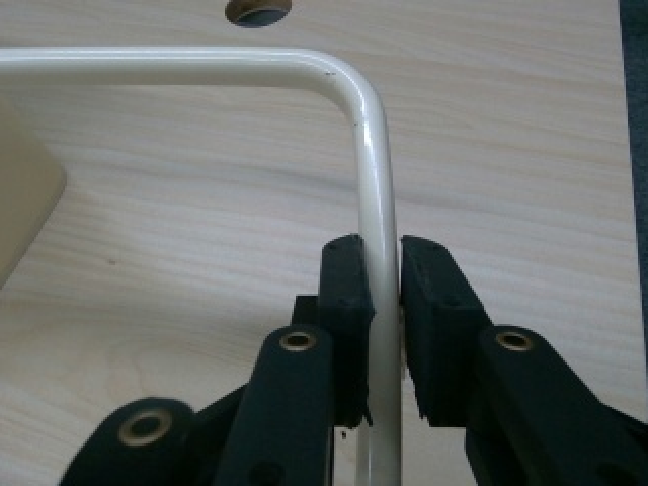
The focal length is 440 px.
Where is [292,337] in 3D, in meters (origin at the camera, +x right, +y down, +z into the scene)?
(-0.005, 0.015, 0.072)

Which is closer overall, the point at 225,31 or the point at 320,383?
the point at 320,383

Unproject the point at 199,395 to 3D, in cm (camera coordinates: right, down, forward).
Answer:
(-5.3, 6.5, 18.9)

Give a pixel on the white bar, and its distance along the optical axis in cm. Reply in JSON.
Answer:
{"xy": [375, 173], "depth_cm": 10.1}

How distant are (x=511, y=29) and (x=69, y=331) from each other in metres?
0.317

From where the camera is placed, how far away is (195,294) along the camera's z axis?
21.3 centimetres

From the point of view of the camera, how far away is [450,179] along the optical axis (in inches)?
9.17

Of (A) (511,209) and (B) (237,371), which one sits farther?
(A) (511,209)

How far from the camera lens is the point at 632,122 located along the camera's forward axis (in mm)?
1055

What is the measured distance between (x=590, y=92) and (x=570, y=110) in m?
0.021

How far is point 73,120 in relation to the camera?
281mm

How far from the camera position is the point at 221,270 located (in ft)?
0.715

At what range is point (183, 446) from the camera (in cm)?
5.5

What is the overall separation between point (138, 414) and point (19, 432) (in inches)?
6.89

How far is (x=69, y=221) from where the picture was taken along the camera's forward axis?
0.793 feet

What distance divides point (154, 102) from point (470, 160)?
7.80 inches

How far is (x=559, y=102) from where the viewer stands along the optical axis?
0.253 m

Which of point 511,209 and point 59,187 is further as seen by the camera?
point 59,187
